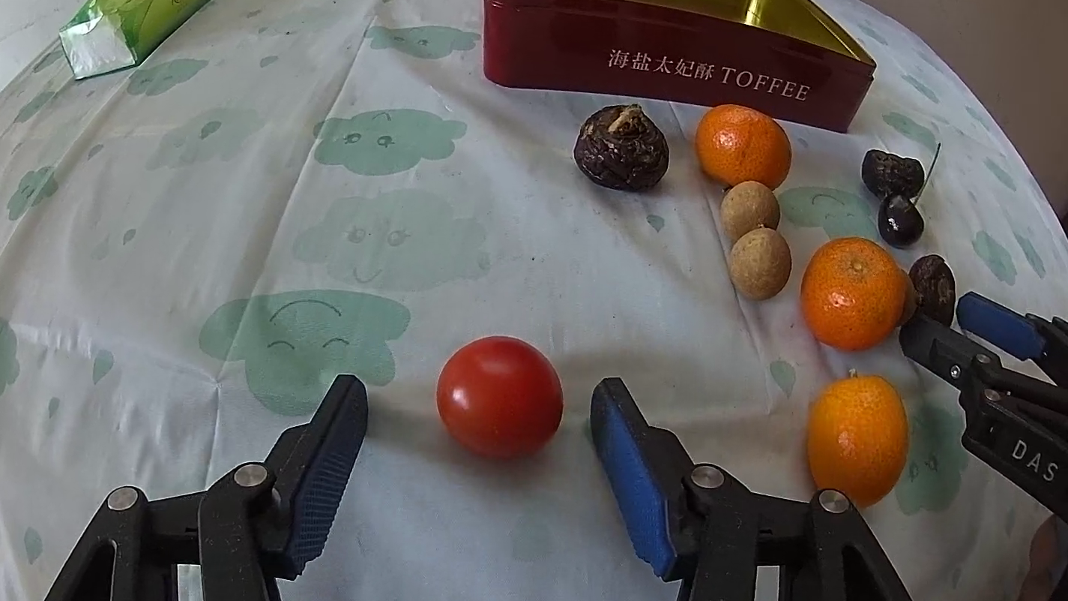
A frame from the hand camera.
distant one of the green tissue pack at [139, 1], the open red toffee tin at [671, 57] - the green tissue pack
estimated width of the red tomato at [500, 396] - 1.2 in
measured distance the red tomato at [500, 396] to the open red toffee tin at [671, 57] - 7.2 in
